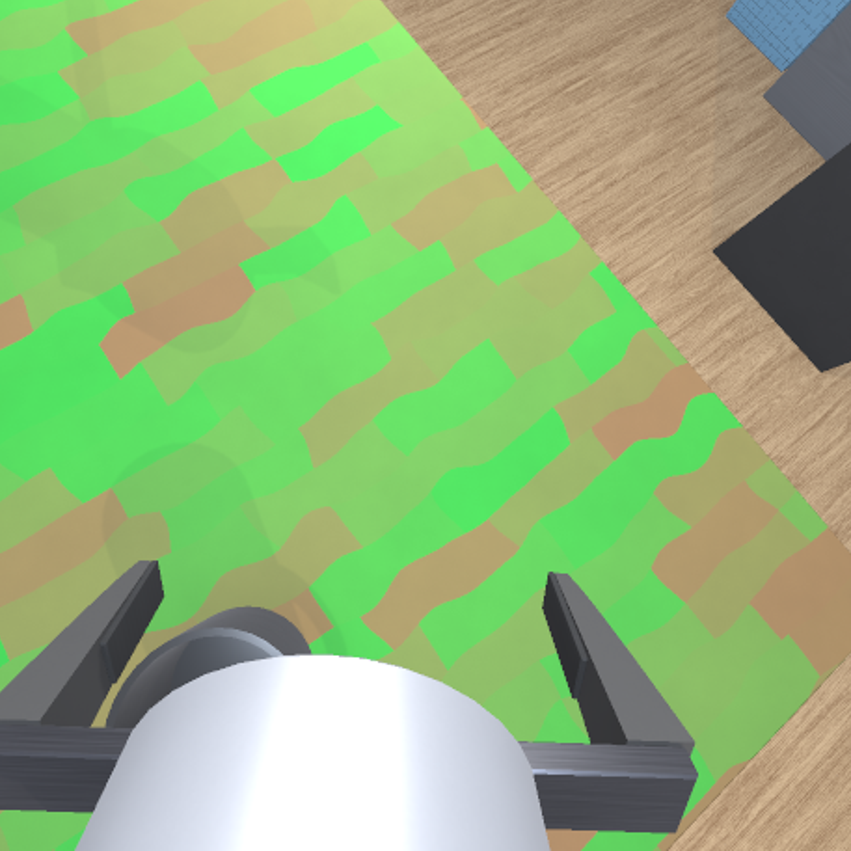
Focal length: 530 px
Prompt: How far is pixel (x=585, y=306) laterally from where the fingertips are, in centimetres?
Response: right 13.5 cm

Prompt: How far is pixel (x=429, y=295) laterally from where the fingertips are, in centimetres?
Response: right 3.2 cm

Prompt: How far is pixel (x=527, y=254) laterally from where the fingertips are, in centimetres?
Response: right 9.9 cm

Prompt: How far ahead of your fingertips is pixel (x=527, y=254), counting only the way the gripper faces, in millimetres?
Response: approx. 247 mm

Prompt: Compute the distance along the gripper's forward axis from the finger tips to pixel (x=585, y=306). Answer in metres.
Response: approx. 0.228 m

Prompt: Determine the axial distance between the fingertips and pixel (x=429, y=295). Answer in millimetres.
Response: approx. 219 mm

